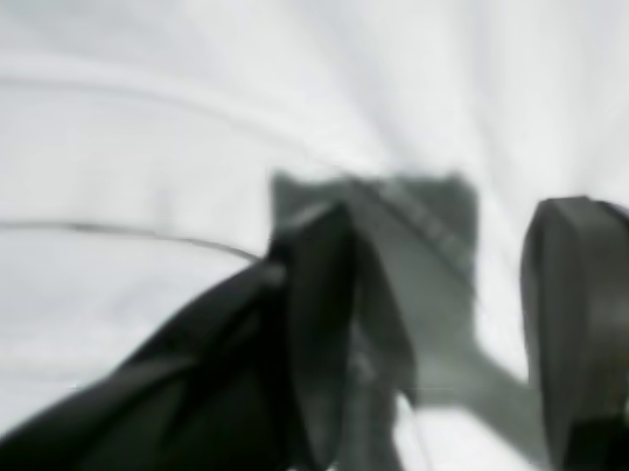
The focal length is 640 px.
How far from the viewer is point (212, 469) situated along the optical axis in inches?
3.20

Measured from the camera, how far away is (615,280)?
7.7 centimetres

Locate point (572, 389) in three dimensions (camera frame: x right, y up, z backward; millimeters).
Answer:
(36, -21, -82)

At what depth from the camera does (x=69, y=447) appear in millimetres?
66

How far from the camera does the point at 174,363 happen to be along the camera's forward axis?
8.0cm

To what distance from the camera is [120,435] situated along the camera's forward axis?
0.068 m

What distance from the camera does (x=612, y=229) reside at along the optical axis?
0.082 m

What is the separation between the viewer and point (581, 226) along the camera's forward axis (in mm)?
84

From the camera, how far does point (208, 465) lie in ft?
0.265

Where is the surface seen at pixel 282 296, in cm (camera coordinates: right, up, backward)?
(-0.4, -0.9, -9.3)

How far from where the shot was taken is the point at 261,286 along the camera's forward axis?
0.094 meters

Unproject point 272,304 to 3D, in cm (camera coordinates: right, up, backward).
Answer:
(-0.5, -1.0, -9.2)
